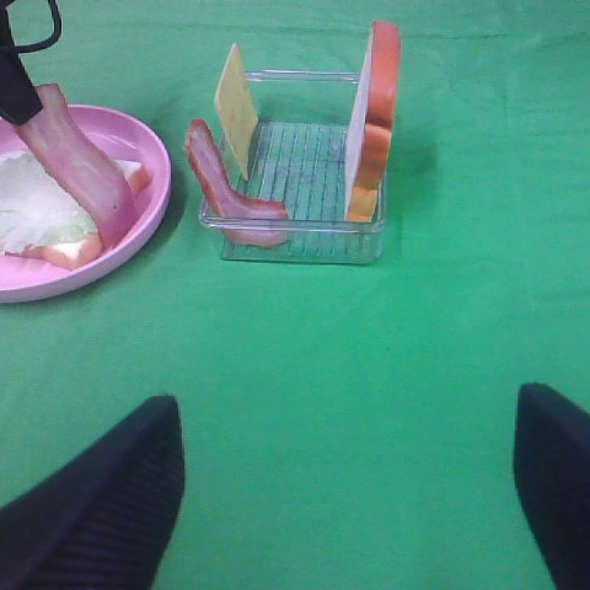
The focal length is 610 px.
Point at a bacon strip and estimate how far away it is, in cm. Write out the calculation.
Position in the image: (86, 172)
Edges: (39, 113), (127, 232)
Span in pixels = sqrt((127 - 39)**2 + (232 - 113)**2) = 148 px
Real span ~ 10.1 cm
Distance = focal length * real span / span in pixels = 610 * 10.1 / 148 = 41.6 cm
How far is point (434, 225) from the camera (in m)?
0.49
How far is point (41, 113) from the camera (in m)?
0.41
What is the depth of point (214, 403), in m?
0.39
